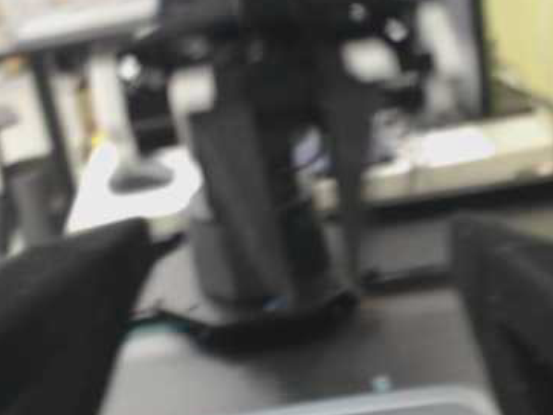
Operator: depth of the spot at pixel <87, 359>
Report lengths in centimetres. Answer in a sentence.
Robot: The range from the camera to the spot at pixel <87, 359> is 13.3 centimetres.
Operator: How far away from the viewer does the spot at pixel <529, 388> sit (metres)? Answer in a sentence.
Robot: In this image, the depth of the spot at pixel <529, 388> is roughly 0.127 metres.
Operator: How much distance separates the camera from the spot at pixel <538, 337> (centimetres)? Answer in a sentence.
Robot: The camera sees the spot at pixel <538, 337> at a depth of 11.9 centimetres.
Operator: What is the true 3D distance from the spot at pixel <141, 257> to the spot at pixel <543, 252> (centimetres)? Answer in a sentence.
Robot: In the real scene, the spot at pixel <141, 257> and the spot at pixel <543, 252> are separated by 6.2 centimetres, point to point.
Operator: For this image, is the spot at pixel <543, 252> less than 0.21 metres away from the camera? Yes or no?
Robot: Yes.
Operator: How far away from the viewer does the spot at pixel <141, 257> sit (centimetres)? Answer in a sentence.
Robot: From the viewpoint of this photo, the spot at pixel <141, 257> is 15.4 centimetres away.
